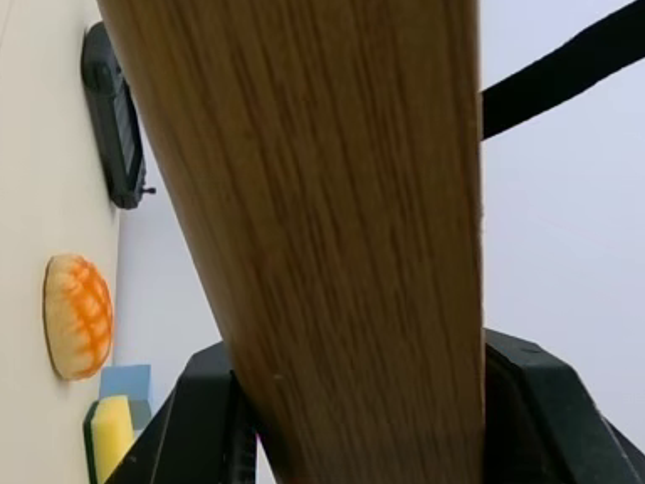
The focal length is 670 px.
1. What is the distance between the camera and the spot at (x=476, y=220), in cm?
6.4
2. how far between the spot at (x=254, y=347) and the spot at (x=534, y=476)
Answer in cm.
3.2
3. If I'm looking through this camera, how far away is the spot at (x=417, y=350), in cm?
6.8
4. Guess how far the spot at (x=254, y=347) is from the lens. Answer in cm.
7.0
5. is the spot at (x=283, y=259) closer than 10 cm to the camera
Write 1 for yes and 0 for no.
1
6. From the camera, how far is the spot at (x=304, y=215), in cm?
6.2
